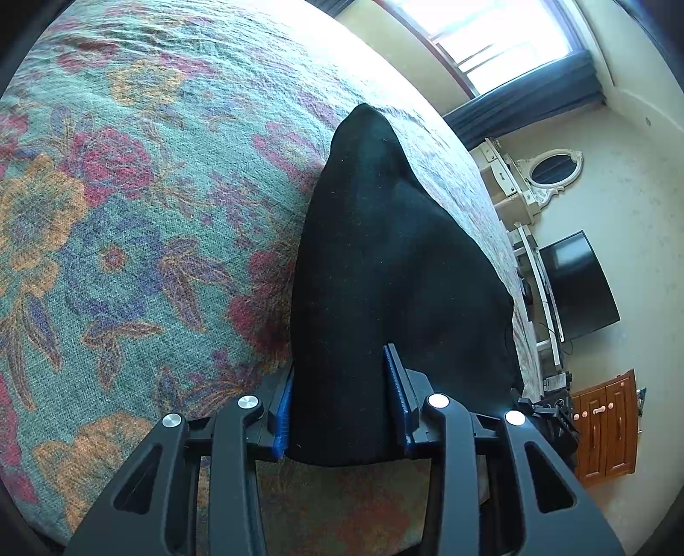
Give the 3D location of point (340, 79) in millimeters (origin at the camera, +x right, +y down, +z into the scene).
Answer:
(-1, -378, 369)

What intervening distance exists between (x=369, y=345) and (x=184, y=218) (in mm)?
111

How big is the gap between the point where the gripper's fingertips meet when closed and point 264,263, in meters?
0.066

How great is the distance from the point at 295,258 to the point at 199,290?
65 millimetres

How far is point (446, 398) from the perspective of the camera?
7.7 centimetres

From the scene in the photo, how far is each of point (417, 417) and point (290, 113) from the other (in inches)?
10.73

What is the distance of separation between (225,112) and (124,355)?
18.7 centimetres

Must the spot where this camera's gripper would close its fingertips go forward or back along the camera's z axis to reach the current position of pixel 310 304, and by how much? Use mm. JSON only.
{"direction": "back", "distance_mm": 21}

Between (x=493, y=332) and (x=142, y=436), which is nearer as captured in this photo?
(x=142, y=436)

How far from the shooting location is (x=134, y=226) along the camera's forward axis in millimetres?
96

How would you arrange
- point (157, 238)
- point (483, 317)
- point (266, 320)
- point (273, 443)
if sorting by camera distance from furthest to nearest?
point (483, 317)
point (266, 320)
point (157, 238)
point (273, 443)

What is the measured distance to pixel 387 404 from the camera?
0.315ft

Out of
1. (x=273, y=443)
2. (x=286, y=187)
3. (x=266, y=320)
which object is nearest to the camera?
(x=273, y=443)

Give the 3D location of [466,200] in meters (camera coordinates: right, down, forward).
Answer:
(0.345, -0.239, 0.642)

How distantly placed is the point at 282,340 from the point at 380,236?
7.7 cm

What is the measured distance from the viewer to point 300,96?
0.248 m

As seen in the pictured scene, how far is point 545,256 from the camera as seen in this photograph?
171.9 cm

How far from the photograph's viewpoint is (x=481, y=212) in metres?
0.777

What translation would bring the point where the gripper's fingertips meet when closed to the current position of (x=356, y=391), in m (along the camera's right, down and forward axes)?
(0.006, 0.004, -0.037)

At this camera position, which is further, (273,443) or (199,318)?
(199,318)

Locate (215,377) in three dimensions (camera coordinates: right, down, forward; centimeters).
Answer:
(-5.7, 4.1, 10.4)

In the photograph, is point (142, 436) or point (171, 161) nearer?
point (142, 436)

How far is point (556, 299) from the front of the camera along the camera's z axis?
1.507 metres

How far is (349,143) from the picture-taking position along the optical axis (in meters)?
0.164

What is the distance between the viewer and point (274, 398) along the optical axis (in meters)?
0.083

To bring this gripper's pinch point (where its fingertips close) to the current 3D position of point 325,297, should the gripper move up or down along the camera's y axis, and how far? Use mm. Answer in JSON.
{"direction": "up", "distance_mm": 31}

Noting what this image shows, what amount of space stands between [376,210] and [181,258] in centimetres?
11.0
